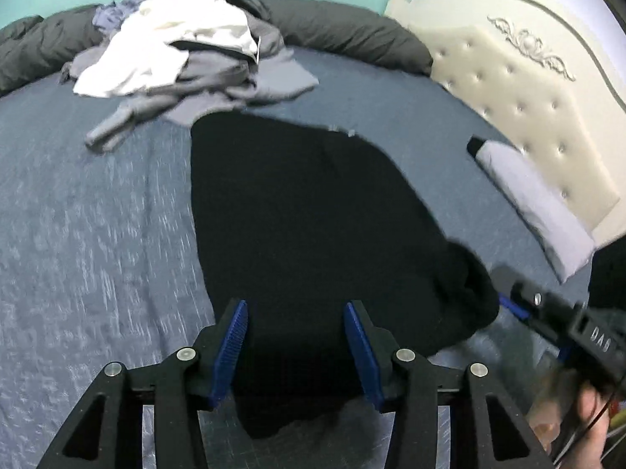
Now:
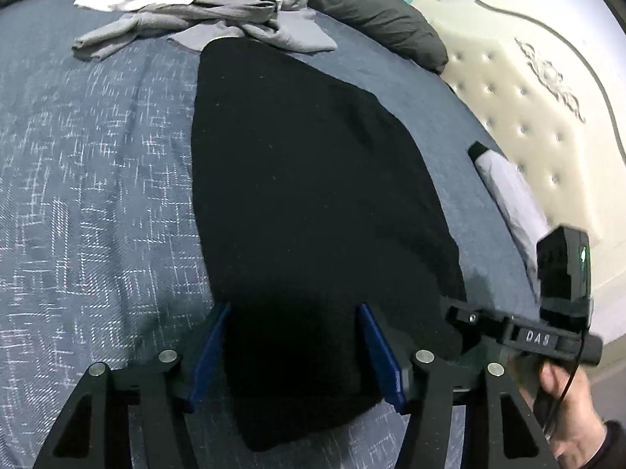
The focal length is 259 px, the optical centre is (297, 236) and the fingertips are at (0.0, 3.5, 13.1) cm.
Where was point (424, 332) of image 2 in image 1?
[416, 334]
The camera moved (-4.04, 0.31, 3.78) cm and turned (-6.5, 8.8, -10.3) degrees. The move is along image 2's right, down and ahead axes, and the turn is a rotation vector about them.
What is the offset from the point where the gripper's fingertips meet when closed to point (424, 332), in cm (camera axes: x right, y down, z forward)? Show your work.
Match in image 1: (416, 334)
Lens distortion: too large to triangulate
Depth ≈ 14.5 cm
Right of the camera ≈ 8.3 cm
Down from the camera ≈ 6.2 cm
Offset = (right, down, depth) - fingertips = (8.3, 6.2, 14.5) - (0.0, 3.5, 13.1) = (8.3, 2.7, 1.4) cm
Between the fingers? no
